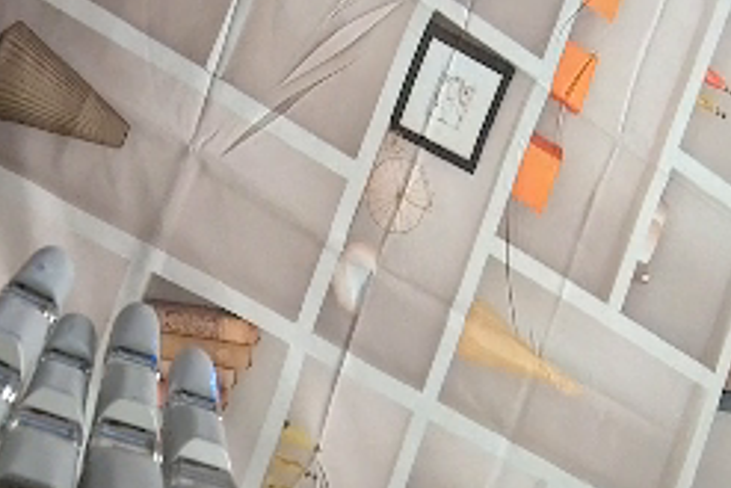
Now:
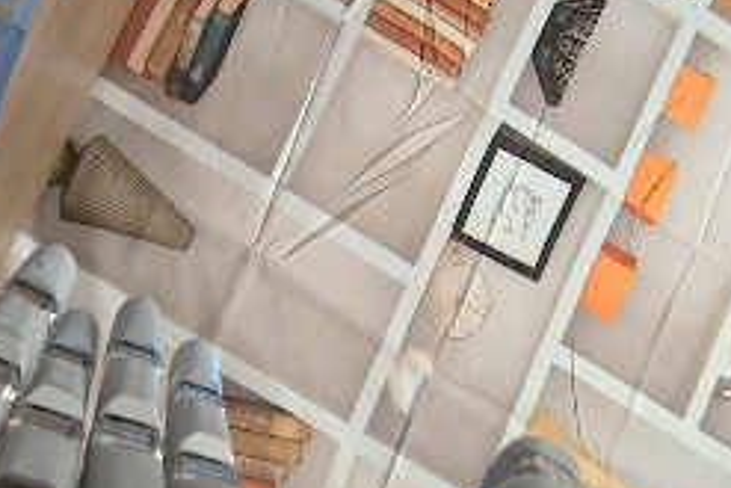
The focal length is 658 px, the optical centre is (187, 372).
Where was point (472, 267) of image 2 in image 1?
[410, 160]
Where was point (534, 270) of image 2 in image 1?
[468, 162]
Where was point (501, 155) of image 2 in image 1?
[435, 44]
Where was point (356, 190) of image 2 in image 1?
[295, 81]
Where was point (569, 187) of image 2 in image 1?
[500, 78]
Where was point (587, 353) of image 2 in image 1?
[521, 243]
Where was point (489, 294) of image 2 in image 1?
[427, 187]
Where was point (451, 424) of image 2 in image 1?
[395, 319]
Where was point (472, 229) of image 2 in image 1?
[409, 120]
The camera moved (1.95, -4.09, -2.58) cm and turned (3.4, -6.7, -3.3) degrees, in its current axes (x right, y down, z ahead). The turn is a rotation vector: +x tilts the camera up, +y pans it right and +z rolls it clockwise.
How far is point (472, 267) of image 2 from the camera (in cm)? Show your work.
Match in image 1: (410, 160)
Lens distortion: small, but non-square pixels can throw off triangulation
Depth ≈ 61.3 cm
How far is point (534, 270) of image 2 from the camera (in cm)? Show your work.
Match in image 1: (468, 162)
Lens distortion: small, but non-square pixels can throw off triangulation
Depth ≈ 62.0 cm
